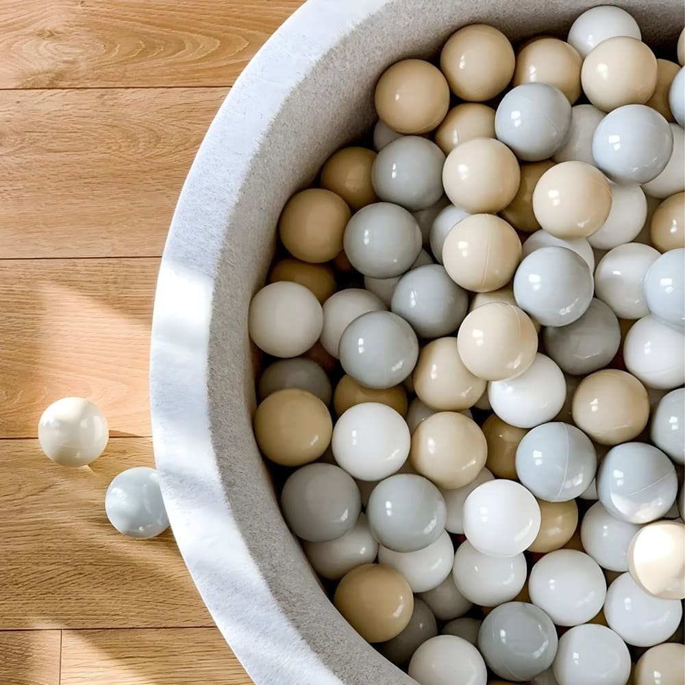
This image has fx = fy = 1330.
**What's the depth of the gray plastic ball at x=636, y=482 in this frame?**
About 114cm

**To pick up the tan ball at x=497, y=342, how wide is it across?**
About 7cm

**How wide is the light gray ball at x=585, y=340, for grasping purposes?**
About 7cm

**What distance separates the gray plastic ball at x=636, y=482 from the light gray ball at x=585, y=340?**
About 13cm

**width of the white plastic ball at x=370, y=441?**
About 7cm

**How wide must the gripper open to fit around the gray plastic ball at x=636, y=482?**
About 7cm

